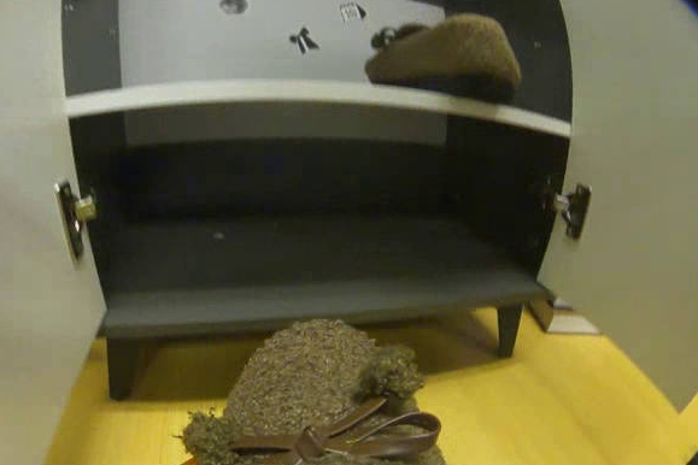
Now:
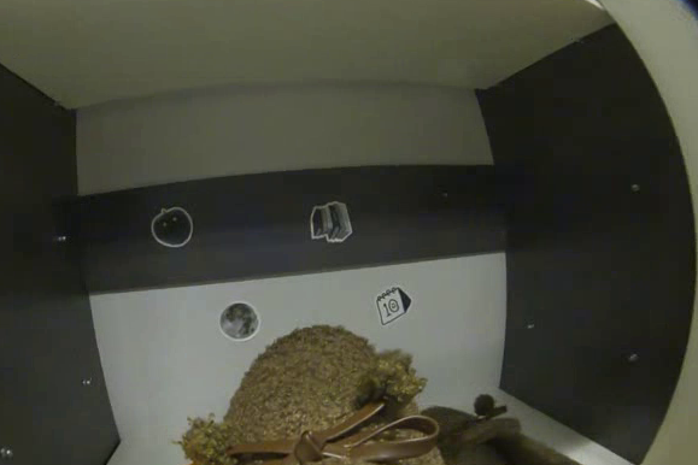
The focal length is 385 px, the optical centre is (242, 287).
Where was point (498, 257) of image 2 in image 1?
[436, 8]
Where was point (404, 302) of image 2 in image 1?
[360, 13]
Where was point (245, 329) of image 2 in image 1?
[238, 10]
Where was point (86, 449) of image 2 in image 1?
[103, 79]
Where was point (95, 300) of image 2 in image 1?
out of view
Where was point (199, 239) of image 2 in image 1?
out of view
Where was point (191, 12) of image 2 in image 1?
out of view
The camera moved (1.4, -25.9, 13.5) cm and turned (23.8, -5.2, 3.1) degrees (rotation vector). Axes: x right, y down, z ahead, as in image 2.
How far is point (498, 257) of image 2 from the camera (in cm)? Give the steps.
Same point in image 1: (436, 8)
Lens distortion: too large to triangulate
Depth ~ 36.9 cm
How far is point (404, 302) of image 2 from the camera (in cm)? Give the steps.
Same point in image 1: (360, 13)
Lens distortion: too large to triangulate
Depth ~ 37.2 cm
